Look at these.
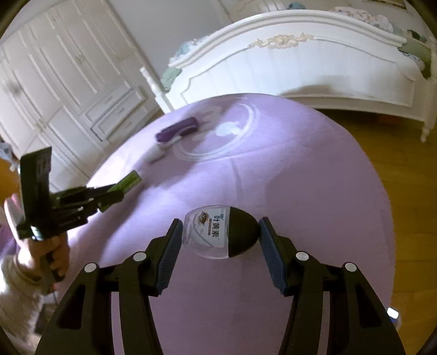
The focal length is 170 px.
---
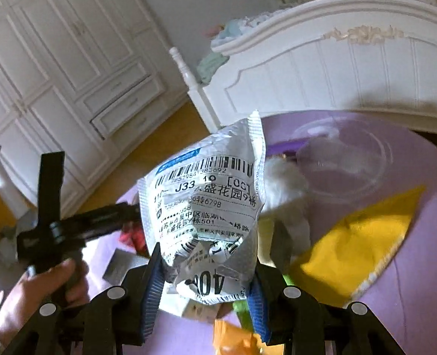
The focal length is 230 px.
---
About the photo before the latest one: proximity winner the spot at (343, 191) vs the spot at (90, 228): the spot at (343, 191)
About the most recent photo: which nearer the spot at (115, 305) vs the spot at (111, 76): the spot at (115, 305)
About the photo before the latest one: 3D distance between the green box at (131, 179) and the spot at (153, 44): 293.5 centimeters
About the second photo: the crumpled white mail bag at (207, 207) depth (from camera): 9.9 centimeters
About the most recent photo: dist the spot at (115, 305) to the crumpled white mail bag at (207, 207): 5.5 centimeters
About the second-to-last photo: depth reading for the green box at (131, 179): 24.9 centimeters
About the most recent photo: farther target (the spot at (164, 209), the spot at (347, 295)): the spot at (347, 295)
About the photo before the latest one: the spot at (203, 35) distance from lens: 217.3 centimeters
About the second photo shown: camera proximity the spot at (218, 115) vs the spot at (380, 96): the spot at (380, 96)
